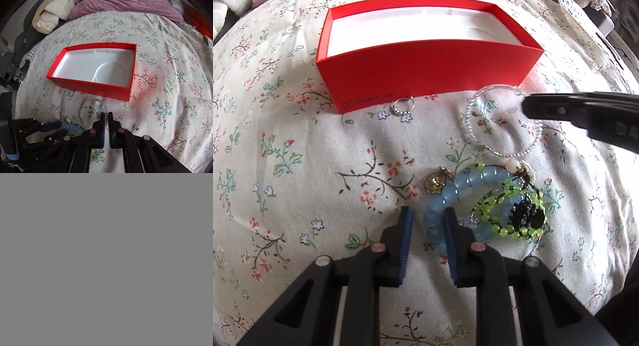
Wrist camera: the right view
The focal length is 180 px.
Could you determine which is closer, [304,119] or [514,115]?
[304,119]

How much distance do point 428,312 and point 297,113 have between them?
181mm

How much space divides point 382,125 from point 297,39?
0.191 metres

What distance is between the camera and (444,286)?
4.00 inches

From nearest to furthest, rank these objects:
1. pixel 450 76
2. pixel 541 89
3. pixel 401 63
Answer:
pixel 401 63
pixel 450 76
pixel 541 89

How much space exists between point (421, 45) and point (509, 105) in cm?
10.1

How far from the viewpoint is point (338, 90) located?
10.6 cm

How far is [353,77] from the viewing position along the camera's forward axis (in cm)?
9.9

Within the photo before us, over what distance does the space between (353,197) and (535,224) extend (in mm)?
123

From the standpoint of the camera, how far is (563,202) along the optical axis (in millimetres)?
125

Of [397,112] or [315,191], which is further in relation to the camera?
[397,112]

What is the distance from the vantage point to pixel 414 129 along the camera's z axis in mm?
130

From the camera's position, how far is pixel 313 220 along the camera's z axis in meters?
0.102

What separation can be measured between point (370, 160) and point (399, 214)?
41mm

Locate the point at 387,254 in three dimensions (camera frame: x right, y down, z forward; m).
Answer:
(-0.017, 0.036, 0.074)

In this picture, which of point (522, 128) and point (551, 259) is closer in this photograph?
point (551, 259)

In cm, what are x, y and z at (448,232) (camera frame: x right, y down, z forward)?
(1.2, 3.2, 9.3)

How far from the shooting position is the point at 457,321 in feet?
0.301

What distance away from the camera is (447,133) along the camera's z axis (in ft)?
0.435

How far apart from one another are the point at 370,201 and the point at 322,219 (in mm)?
37

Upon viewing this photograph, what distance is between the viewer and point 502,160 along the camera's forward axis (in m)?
0.132

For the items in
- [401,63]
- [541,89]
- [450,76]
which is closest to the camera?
[401,63]

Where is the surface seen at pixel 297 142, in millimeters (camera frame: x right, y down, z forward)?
(-100, -23, 114)
